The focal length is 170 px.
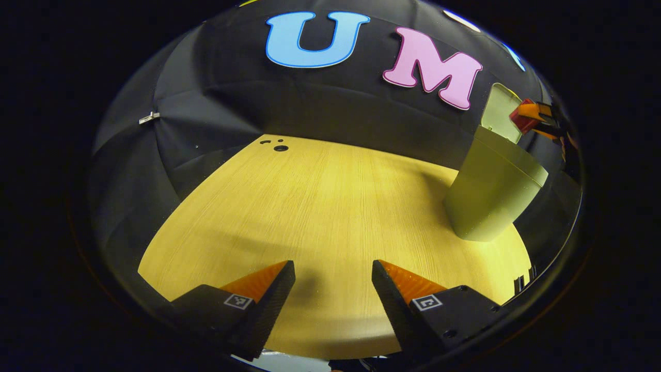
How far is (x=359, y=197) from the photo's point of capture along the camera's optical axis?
1.337 feet

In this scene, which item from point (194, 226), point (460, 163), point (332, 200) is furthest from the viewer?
point (460, 163)

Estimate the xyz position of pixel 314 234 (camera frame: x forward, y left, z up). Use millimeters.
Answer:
(296, 29, -90)

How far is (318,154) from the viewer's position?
57.2 centimetres

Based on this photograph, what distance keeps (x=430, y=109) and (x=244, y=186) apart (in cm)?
65.9

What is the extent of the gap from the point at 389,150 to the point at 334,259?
0.543 meters

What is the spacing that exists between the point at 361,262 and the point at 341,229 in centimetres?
8.7

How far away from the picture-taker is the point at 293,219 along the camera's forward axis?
31.9 centimetres

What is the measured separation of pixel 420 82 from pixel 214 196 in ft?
2.368

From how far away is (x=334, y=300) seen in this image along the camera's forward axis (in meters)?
0.196

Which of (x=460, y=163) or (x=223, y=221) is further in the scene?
(x=460, y=163)

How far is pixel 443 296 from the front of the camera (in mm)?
61

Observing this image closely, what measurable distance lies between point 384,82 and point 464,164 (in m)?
0.380

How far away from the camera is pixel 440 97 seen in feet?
1.276

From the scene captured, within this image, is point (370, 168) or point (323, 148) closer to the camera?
point (370, 168)

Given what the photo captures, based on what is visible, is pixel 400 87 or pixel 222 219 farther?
pixel 400 87

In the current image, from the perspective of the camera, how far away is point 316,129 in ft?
1.972

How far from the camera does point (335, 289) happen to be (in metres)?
0.212

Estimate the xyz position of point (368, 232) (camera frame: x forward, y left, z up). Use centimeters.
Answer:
(31.8, -7.7, -9.3)

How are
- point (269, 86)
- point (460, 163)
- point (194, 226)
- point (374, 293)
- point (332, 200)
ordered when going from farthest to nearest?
point (460, 163) > point (269, 86) > point (332, 200) > point (194, 226) > point (374, 293)

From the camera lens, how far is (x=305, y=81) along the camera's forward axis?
0.436 m

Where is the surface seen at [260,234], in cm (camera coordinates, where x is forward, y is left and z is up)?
(27.4, 12.7, -8.9)

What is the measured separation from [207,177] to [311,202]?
320 millimetres
